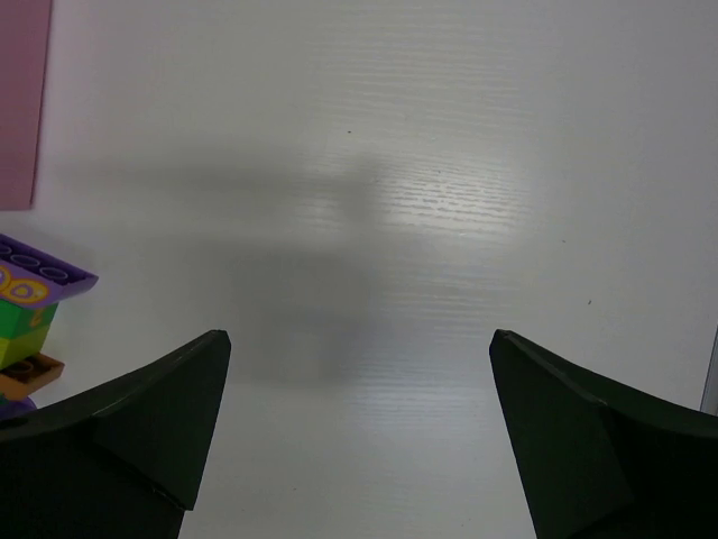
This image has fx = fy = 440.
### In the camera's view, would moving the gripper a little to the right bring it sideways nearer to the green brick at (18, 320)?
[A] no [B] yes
[A] no

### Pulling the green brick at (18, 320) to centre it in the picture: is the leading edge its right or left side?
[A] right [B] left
[A] right

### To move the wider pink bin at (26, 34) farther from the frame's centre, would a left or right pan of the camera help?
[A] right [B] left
[A] right

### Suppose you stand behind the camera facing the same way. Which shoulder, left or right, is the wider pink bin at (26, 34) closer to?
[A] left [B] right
[A] left

